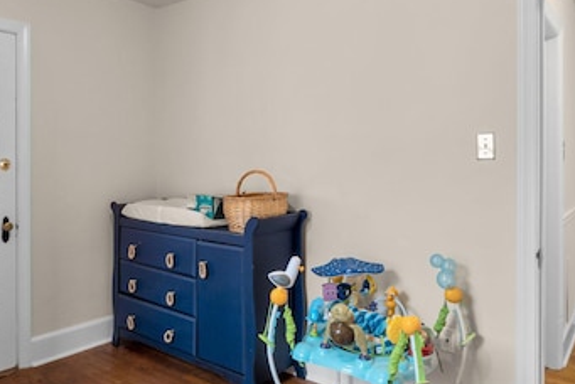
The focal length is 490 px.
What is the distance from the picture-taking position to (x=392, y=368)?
73.7 inches

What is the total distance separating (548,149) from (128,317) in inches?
109

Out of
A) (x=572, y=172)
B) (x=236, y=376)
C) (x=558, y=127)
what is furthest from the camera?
(x=572, y=172)

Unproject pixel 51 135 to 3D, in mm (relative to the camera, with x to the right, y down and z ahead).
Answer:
(-1453, -349, 2915)

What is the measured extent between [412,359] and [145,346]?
192cm

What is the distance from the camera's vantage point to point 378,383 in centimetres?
189

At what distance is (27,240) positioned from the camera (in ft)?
9.27

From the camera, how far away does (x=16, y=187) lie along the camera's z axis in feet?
9.13

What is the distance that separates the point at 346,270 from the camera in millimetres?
2306

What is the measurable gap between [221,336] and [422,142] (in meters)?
1.43

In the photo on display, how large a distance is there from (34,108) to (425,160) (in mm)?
2239

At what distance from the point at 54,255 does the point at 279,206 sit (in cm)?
148

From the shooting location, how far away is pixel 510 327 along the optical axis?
7.14 ft

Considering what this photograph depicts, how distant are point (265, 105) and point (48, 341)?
196 cm

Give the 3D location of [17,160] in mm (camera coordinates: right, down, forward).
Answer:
(-1581, -184, 2771)

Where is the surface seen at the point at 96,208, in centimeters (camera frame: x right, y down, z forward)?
(-128, 10, 321)

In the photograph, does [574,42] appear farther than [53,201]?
Yes

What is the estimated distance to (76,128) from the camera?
10.0ft

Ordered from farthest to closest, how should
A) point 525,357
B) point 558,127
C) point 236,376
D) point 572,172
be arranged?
point 572,172 > point 558,127 > point 236,376 > point 525,357

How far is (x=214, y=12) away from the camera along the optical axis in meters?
3.15

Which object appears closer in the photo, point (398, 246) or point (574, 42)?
point (398, 246)

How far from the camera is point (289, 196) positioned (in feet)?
9.33

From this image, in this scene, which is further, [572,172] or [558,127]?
[572,172]
